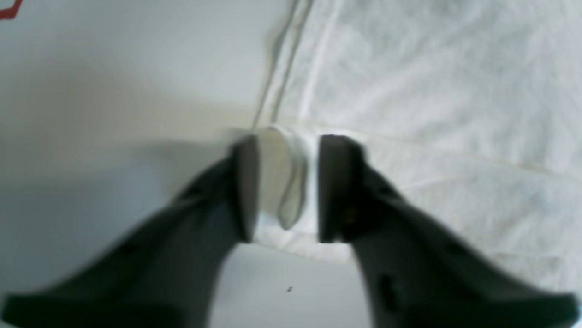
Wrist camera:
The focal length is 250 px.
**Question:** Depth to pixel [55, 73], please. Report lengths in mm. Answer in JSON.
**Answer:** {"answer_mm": 168}

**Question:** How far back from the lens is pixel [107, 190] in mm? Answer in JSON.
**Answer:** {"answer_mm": 156}

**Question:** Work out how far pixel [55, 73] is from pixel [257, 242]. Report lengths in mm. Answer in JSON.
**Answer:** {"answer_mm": 176}

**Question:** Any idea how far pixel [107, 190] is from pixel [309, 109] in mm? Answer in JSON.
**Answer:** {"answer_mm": 135}

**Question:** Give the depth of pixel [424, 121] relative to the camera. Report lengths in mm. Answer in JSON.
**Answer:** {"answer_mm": 160}

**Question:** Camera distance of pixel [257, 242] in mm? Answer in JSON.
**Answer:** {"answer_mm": 149}

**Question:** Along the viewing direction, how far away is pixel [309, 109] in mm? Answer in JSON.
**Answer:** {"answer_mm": 161}

